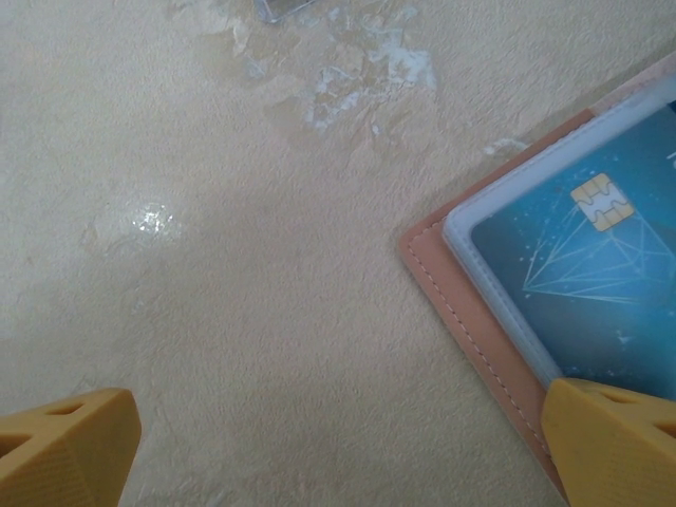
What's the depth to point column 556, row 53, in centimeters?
About 11.3cm.
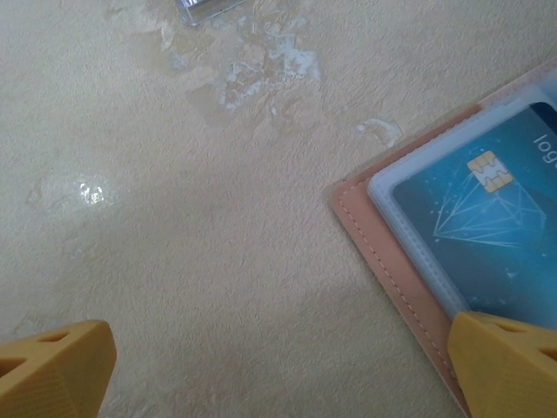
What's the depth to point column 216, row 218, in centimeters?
About 12.5cm.
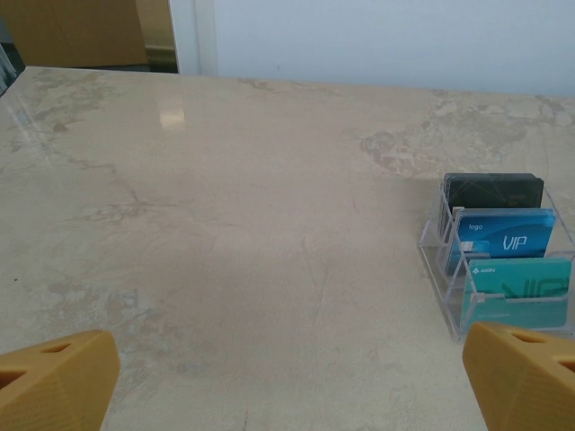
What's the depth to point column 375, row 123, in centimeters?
About 46.6cm.
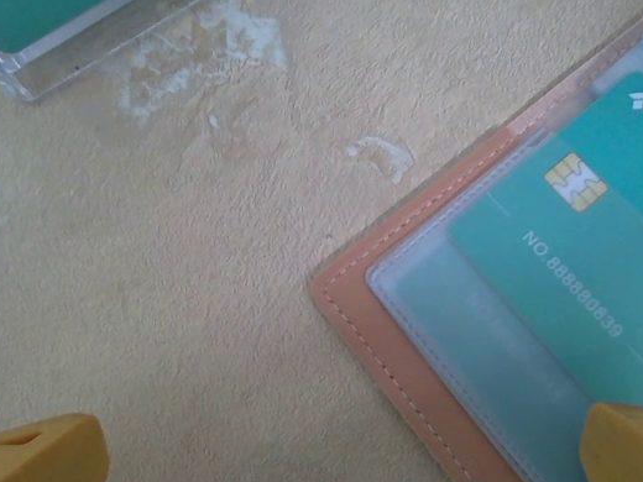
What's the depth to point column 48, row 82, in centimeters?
About 11.8cm.
